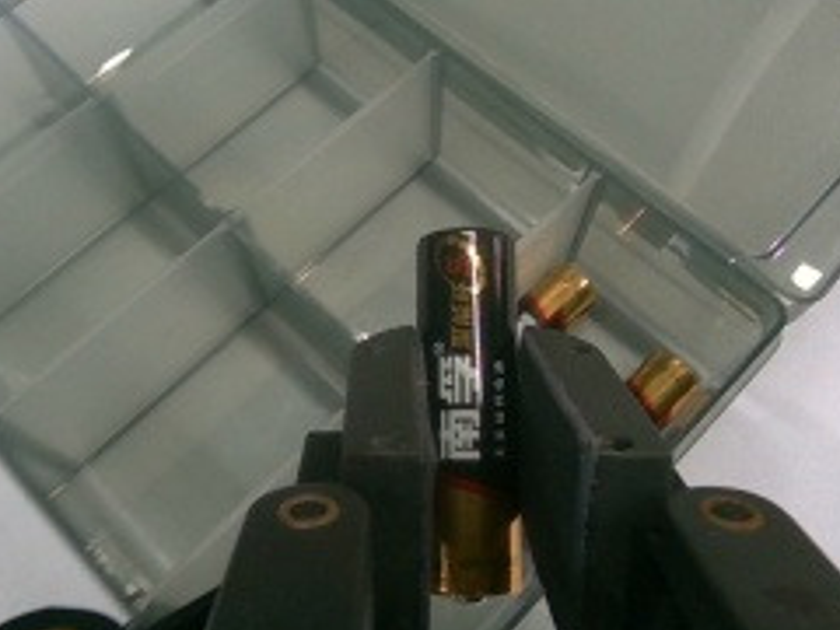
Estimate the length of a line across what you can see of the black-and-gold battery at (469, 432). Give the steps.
Real size ≈ 4.6 cm
Opposite edges: (463, 229), (475, 596)
Size in pixels = √((475 − 463)² + (596 − 229)²) = 367 px
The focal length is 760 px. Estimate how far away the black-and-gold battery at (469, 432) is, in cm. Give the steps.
Distance from the camera = focal length × real size / size in pixels = 760 × 4.6 / 367 = 9.5 cm
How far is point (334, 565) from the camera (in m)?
0.063
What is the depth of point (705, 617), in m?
0.061
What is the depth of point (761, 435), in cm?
18.5
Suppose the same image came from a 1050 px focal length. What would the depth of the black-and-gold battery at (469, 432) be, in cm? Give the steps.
Distance from the camera = focal length × real size / size in pixels = 1050 × 4.6 / 367 = 13.2 cm
